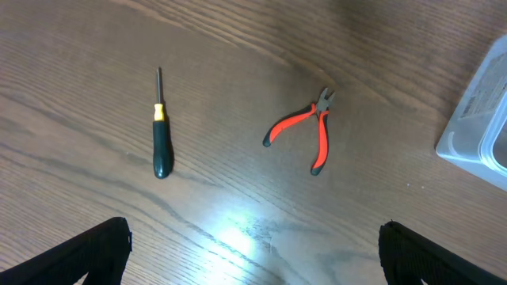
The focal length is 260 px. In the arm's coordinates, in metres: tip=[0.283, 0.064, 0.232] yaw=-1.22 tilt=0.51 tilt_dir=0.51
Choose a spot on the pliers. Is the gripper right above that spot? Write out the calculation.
Pliers: pixel (318, 108)
Going straight down, the gripper lands at: (270, 178)
Offset right in the image ≈ 0.060 m
Offset up in the image ≈ 0.091 m
Image right, in the arm's axes = (cos(yaw), sin(yaw)) = (cos(-1.22), sin(-1.22)) = (0.344, -0.939)
Image up, in the arm's axes = (-sin(yaw), cos(yaw)) = (0.939, 0.344)
Move = offset right * image right + offset up * image up = 0.060 * (0.344, -0.939) + 0.091 * (0.939, 0.344) = (0.106, -0.025) m
Goal = tip + move = (0.283, 0.064) + (0.106, -0.025) = (0.389, 0.039) m
Distance to move = sqrt(0.106^2 + (-0.025)^2) = 0.109 m
Lined up (within 0.02 m)? 0.109 >= 0.02, so no
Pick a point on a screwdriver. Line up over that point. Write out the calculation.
Screwdriver: pixel (162, 153)
Going straight down, the gripper lands at: (270, 178)
Offset right in the image ≈ -0.141 m
Offset up in the image ≈ 0.030 m
Image right, in the arm's axes = (cos(yaw), sin(yaw)) = (cos(-1.22), sin(-1.22)) = (0.344, -0.939)
Image up, in the arm's axes = (-sin(yaw), cos(yaw)) = (0.939, 0.344)
Move = offset right * image right + offset up * image up = -0.141 * (0.344, -0.939) + 0.030 * (0.939, 0.344) = (-0.020, 0.143) m
Goal = tip + move = (0.283, 0.064) + (-0.020, 0.143) = (0.263, 0.207) m
Distance to move = sqrt((-0.020)^2 + 0.143^2) = 0.144 m
Lined up already (within 0.02 m)? 0.144 >= 0.02, so no
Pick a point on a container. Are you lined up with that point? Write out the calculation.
Container: pixel (472, 143)
Going straight down, the gripper lands at: (270, 178)
Offset right in the image ≈ 0.197 m
Offset up in the image ≈ 0.042 m
Image right, in the arm's axes = (cos(yaw), sin(yaw)) = (cos(-1.22), sin(-1.22)) = (0.344, -0.939)
Image up, in the arm's axes = (-sin(yaw), cos(yaw)) = (0.939, 0.344)
Move = offset right * image right + offset up * image up = 0.197 * (0.344, -0.939) + 0.042 * (0.939, 0.344) = (0.107, -0.171) m
Goal = tip + move = (0.283, 0.064) + (0.107, -0.171) = (0.390, -0.107) m
Distance to move = sqrt(0.107^2 + (-0.171)^2) = 0.202 m
Lined up (within 0.02 m)? 0.202 >= 0.02, so no
